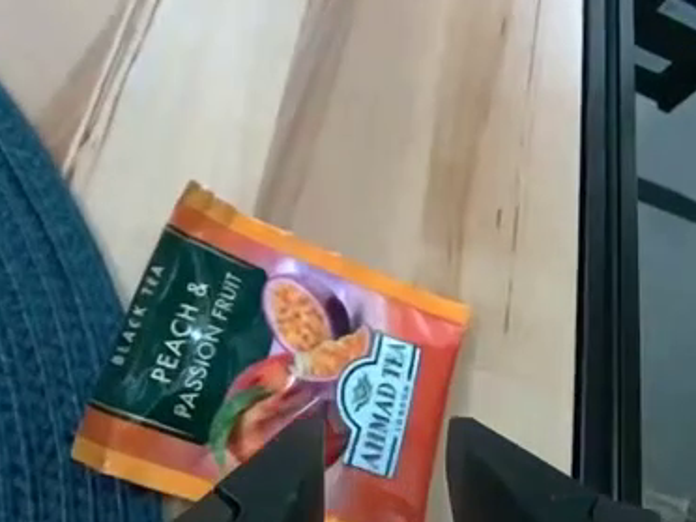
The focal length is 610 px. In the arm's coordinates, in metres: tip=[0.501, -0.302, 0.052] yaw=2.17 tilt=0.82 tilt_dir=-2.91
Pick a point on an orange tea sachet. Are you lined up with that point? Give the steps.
Orange tea sachet: pixel (274, 333)
Spot straight below the gripper: (350, 471)
Error right in the picture ≈ -0.019 m
Error up in the picture ≈ 0.030 m
Picture right, in the arm's axes = (cos(yaw), sin(yaw)) = (cos(2.17), sin(2.17)) = (-0.564, 0.826)
Picture up, in the arm's axes = (-sin(yaw), cos(yaw)) = (-0.826, -0.564)
Move = error right × picture right + error up × picture up = -0.019 × (-0.564, 0.826) + 0.030 × (-0.826, -0.564) = (-0.014, -0.033) m
New position = tip + move = (0.501, -0.302) + (-0.014, -0.033) = (0.487, -0.335) m
Length of the move = √((-0.014)² + (-0.033)²) = 0.036 m
Lined up (within 0.02 m)? 0.036 ≥ 0.02, so no
